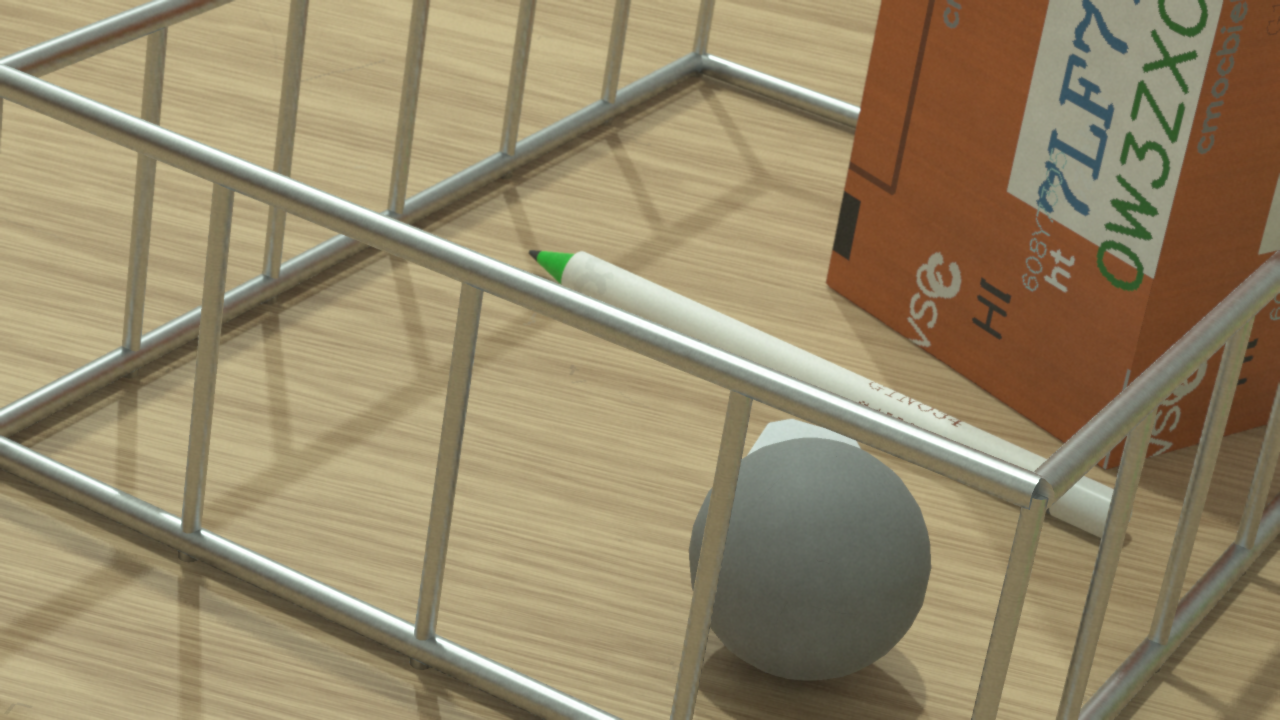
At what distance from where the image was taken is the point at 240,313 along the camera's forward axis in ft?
2.105

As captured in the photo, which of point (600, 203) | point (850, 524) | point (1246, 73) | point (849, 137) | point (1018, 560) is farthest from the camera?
point (849, 137)

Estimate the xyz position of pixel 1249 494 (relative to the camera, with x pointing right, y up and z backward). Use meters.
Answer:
(0.119, -0.026, -0.605)

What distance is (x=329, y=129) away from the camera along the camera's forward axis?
2.422ft

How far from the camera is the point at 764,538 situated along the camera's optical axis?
53.1 cm

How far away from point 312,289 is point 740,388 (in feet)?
0.652

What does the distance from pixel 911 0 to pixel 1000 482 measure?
0.219m

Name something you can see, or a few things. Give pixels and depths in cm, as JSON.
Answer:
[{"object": "ball", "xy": [817, 560], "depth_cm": 52.8}]

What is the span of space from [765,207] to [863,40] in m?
0.124

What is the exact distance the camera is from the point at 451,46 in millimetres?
796

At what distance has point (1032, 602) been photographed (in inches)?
23.26

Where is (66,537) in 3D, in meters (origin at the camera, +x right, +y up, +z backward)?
(-0.103, -0.032, -0.560)

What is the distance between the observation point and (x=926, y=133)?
0.667 metres

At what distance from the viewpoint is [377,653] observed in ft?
1.777

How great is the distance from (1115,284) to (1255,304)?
9.5 centimetres

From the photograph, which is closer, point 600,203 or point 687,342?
point 687,342

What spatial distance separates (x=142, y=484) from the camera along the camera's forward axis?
1.904 ft

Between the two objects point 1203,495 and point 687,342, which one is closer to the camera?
point 687,342
